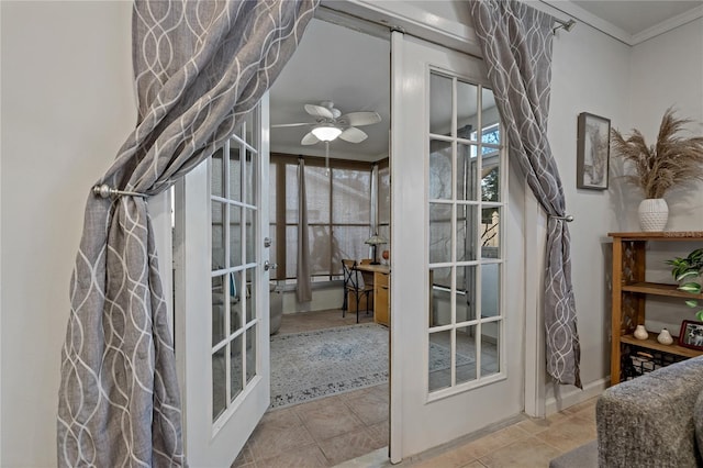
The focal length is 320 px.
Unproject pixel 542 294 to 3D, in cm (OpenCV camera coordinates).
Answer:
(115, 37, 192)

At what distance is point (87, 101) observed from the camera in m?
1.01

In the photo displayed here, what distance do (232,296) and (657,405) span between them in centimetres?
154

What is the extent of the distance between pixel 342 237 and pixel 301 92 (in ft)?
8.68

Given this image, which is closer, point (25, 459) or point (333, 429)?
point (25, 459)

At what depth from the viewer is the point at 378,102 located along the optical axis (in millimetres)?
3412

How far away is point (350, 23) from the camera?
1.51m

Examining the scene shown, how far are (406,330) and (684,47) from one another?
2686mm

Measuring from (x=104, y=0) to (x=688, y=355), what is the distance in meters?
3.20

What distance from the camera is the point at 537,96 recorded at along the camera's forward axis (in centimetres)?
179

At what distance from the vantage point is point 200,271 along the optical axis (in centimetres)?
126

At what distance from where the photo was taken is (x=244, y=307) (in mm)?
1649

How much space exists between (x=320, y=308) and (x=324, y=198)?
1.76 meters

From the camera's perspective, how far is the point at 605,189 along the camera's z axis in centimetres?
222

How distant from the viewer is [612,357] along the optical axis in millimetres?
2143

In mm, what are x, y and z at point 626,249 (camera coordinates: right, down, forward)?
(1949, 113, 2242)

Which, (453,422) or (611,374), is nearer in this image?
(453,422)

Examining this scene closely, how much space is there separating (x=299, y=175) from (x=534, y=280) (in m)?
3.74

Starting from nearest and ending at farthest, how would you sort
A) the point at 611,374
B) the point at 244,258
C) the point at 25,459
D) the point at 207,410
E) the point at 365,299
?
the point at 25,459 < the point at 207,410 < the point at 244,258 < the point at 611,374 < the point at 365,299

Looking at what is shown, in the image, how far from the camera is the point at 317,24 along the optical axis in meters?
2.09

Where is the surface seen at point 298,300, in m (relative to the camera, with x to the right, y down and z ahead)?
(-0.81, 1.02, 4.84)

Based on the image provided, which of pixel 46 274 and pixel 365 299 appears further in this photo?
pixel 365 299

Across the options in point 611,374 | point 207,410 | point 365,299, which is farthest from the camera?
point 365,299
